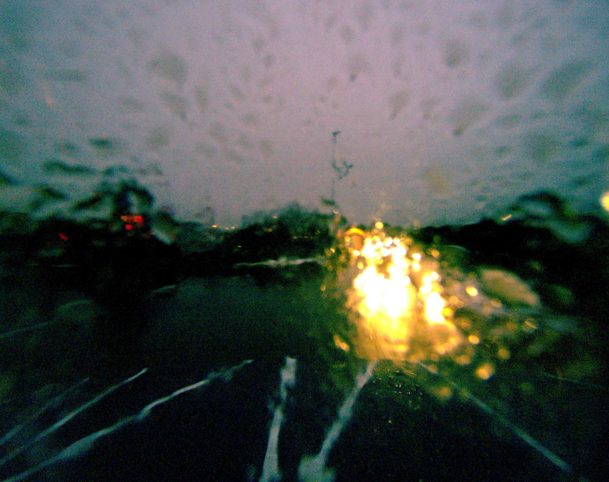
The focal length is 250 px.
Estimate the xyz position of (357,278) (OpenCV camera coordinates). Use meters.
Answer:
(2.12, 1.52, 10.14)

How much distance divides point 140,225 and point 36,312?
10.3 m

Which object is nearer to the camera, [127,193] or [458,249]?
[127,193]

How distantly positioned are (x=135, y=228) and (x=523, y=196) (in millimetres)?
87575

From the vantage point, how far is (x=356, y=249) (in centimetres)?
2082

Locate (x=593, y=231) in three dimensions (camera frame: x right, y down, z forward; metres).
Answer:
(18.64, -0.62, 16.93)

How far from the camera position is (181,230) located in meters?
75.9

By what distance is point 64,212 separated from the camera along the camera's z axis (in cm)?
2000

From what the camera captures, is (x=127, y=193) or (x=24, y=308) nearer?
(x=24, y=308)

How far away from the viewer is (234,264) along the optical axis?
43.1 ft

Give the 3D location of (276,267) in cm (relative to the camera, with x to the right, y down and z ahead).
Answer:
(-153, 138, 1296)

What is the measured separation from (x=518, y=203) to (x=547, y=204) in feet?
17.9

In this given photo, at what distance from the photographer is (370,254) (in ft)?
50.5

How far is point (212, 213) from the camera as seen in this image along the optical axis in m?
38.1

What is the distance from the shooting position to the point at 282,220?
32092 millimetres

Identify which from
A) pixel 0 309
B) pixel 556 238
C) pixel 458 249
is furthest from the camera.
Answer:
pixel 458 249

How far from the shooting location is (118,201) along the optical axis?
1322cm

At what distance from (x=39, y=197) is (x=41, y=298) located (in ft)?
57.5

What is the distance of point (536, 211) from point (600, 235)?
61.1m

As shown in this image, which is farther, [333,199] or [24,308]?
[333,199]

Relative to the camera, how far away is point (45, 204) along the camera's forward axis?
18325mm

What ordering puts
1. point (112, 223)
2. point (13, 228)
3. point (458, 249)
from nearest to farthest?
point (112, 223) < point (458, 249) < point (13, 228)

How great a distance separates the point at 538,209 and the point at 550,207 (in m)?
4.76
